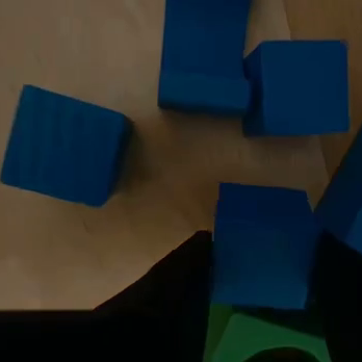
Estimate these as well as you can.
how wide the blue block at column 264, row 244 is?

2.6 cm.

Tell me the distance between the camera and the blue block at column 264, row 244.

9.2 cm.

